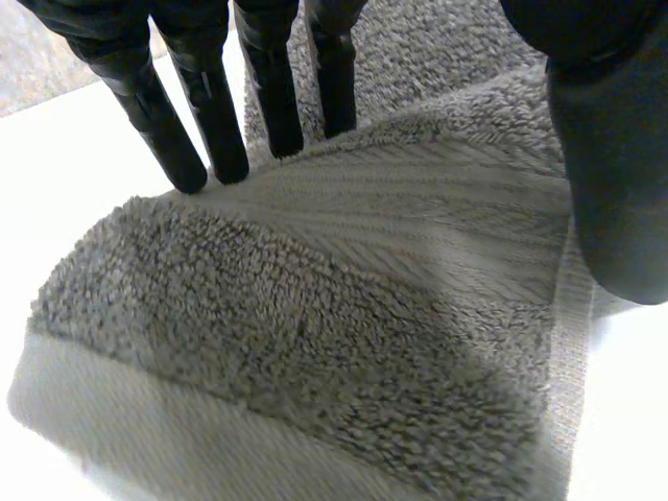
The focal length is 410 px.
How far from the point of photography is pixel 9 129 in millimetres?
470

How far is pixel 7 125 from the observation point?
0.487 meters

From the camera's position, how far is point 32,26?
1.798 ft

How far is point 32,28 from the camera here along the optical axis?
1.802 feet
